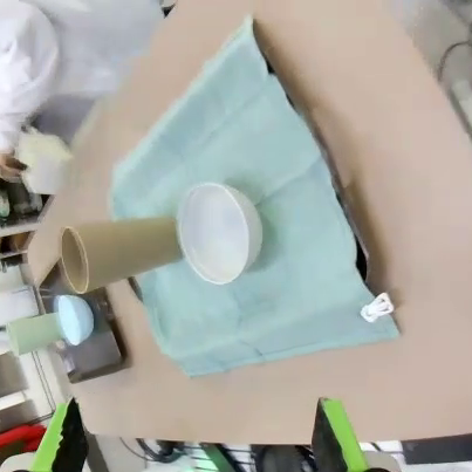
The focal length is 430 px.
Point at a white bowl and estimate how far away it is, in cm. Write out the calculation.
Location: (219, 227)
Opposite edges: (220, 184), (220, 284)
Apparent size = 284 - 184 = 100 px
True size ≈ 11.5 cm
Distance = focal length * true size / apparent size = 430 * 11.5 / 100 = 49.5 cm
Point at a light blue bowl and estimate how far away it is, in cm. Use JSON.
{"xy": [74, 313], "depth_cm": 85.7}
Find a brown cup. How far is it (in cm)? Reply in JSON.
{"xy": [102, 254], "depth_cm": 49.5}
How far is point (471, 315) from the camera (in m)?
0.32
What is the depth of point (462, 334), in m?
0.33
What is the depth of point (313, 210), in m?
0.41
